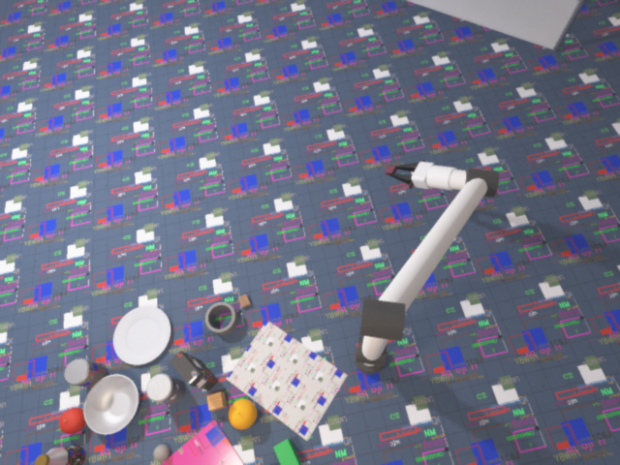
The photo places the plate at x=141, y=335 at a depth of 1.33 m.
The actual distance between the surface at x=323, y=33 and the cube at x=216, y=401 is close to 1.54 m.
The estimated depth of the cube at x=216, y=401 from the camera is 1.19 m.
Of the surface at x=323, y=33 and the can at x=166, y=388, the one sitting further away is the surface at x=323, y=33.
